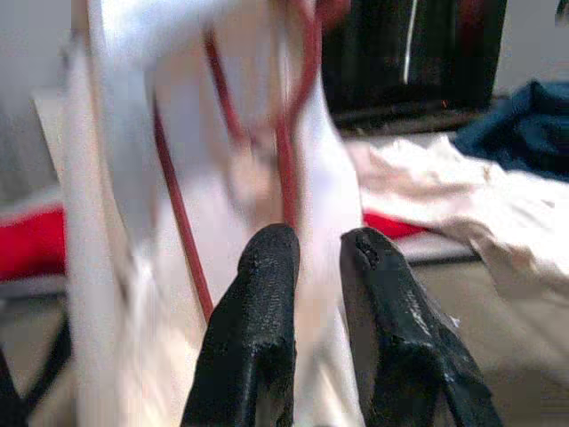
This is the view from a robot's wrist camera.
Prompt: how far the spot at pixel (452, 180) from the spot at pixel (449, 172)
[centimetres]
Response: 2.4 cm

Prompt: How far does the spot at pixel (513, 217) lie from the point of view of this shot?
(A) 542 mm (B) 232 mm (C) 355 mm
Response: (C)

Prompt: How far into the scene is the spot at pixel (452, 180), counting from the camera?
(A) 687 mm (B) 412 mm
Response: (B)

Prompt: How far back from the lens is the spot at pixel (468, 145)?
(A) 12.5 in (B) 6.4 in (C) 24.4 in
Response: (C)

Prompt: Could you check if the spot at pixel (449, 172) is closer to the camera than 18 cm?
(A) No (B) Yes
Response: (A)

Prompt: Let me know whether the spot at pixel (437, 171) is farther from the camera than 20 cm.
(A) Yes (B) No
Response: (A)

